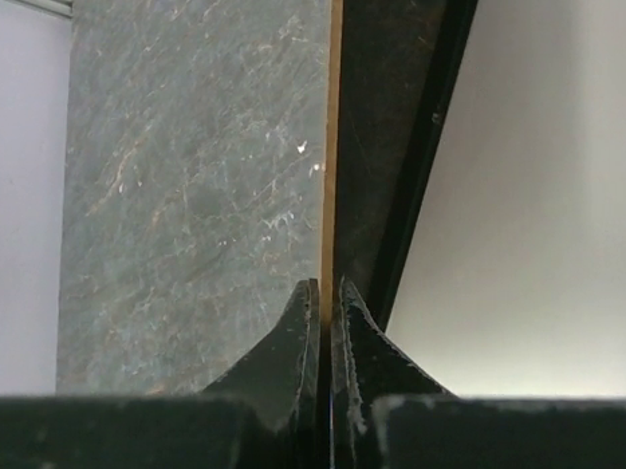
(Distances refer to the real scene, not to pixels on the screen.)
- Let me check the distance from the point at 421,223 to the point at 472,331.
- About 72 mm, straight-line.
- how far away is the point at 472,331 from the camera in this shot
- It's roughly 314 mm from the lens.
- Check if the point at 235,374 is closer to camera than the point at 98,39. Return a boolean.
- True
- Checking: how far is the point at 46,110 from the point at 235,374?
- I get 909 mm.
- Is the point at 278,109 more remote from the camera than the point at 421,223? Return a boolean.
- True
- quick check: the point at 46,110 or the point at 453,278 closer to cam?
- The point at 453,278.
- how far away is the point at 453,278 from the point at 98,39
- Close to 641 mm.
